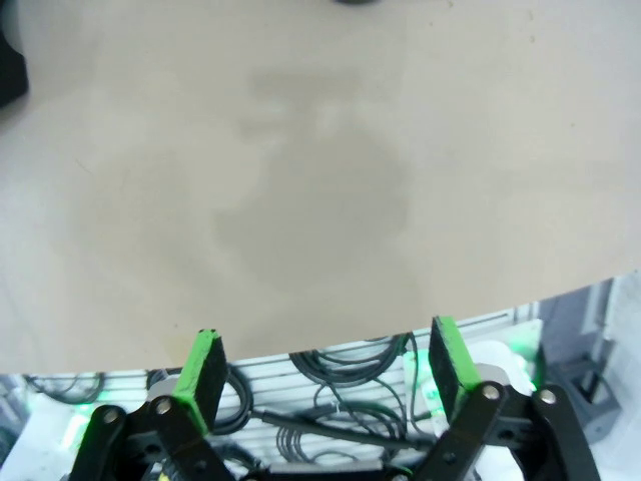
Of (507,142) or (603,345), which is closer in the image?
(507,142)

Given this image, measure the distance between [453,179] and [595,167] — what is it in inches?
6.53

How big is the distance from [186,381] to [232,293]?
0.731ft

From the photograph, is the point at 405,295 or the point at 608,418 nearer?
the point at 405,295

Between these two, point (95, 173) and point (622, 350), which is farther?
point (622, 350)

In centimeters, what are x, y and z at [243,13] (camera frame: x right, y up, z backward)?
(-5.9, 18.0, -23.3)

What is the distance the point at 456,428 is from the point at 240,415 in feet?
1.83

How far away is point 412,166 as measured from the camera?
28.3 cm

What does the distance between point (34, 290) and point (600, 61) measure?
641mm

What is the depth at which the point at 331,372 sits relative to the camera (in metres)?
0.53

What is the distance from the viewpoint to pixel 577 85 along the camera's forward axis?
25.4 cm

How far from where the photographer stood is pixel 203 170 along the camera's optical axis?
0.28 m

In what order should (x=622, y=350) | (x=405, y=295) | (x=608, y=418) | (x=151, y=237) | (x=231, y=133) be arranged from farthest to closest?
(x=622, y=350), (x=608, y=418), (x=405, y=295), (x=151, y=237), (x=231, y=133)

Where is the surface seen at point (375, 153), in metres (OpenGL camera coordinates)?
(0.043, 0.075, -0.279)

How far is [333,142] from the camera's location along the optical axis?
0.902 ft

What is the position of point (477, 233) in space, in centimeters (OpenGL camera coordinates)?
(14.1, 1.4, -30.7)

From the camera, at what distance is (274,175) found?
28.3cm

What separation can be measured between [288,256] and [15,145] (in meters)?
0.30

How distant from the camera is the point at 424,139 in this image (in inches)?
10.82

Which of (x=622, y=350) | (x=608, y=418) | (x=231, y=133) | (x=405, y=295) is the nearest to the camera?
(x=231, y=133)

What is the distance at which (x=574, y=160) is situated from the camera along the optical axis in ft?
0.93

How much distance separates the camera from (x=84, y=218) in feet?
0.95

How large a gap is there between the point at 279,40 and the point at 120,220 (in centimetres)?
20.5
